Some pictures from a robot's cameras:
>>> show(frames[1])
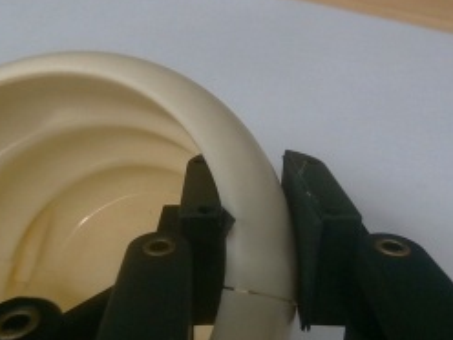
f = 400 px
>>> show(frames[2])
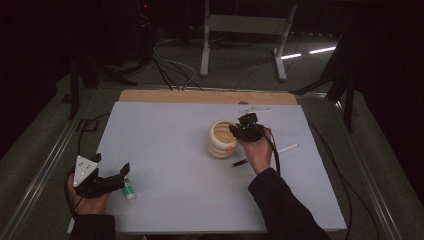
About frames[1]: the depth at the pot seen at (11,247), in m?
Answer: 0.165
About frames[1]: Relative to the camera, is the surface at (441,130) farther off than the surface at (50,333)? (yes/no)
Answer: Yes.
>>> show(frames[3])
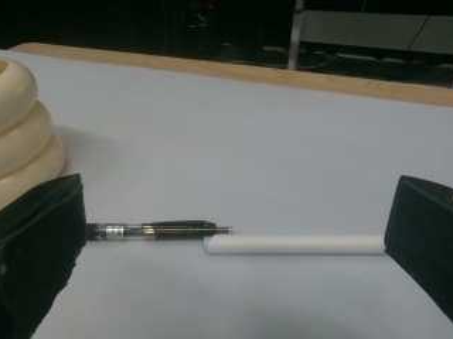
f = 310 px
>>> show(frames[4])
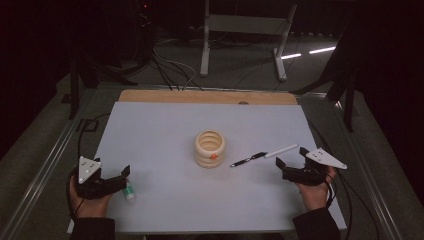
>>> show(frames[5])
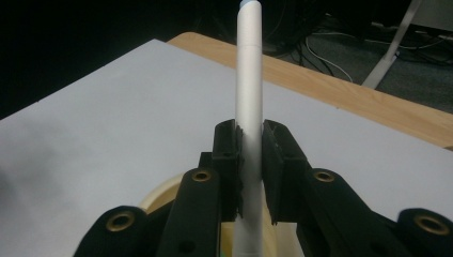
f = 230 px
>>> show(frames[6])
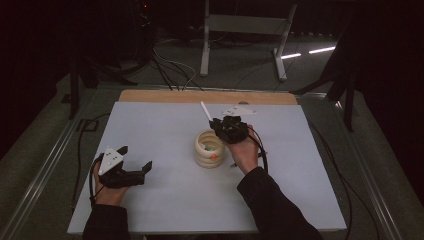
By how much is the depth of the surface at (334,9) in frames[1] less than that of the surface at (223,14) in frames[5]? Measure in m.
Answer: 1.139
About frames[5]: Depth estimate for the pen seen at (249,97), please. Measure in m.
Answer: 0.093
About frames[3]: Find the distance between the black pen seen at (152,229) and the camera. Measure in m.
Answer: 0.215
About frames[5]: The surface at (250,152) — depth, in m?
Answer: 0.095
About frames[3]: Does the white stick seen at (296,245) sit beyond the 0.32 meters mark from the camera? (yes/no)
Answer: No.
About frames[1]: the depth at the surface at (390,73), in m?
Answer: 0.252
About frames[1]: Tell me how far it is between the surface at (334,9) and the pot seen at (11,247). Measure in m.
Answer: 0.256
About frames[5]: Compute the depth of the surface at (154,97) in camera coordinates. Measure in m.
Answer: 0.369
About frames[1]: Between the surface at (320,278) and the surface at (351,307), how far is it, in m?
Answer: 0.007
